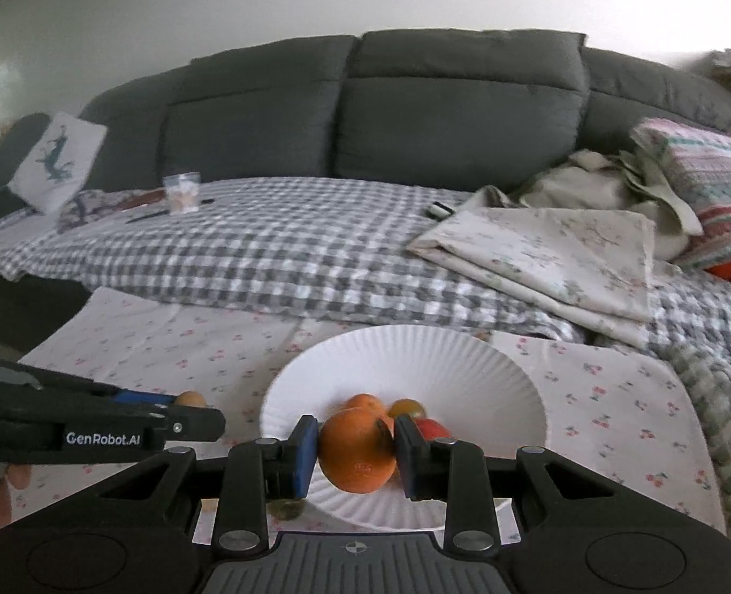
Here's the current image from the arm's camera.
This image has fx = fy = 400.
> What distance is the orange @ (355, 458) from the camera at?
12.5 centimeters.
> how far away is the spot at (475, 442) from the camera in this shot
28.5 centimeters.
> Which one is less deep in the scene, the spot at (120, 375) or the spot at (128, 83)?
The spot at (120, 375).
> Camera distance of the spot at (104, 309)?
51.8 centimeters.
